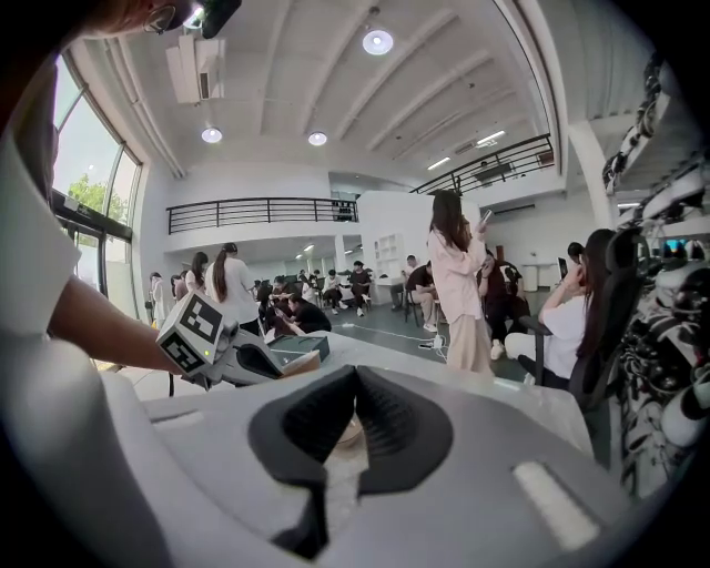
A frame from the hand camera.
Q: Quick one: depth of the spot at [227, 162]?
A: The depth of the spot at [227, 162] is 4.03 m.
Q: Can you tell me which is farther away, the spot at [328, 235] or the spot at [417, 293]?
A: Of the pair the spot at [328, 235] and the spot at [417, 293], the one farther out is the spot at [328, 235].
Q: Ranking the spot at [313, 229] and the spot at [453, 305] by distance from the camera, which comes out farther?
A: Of the spot at [313, 229] and the spot at [453, 305], the one farther from the camera is the spot at [313, 229].
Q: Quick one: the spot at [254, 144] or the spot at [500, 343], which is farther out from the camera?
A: Of the spot at [500, 343] and the spot at [254, 144], the more distant from the viewpoint is the spot at [254, 144].
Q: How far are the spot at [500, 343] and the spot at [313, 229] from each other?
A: The spot at [500, 343] and the spot at [313, 229] are 5.36 m apart.
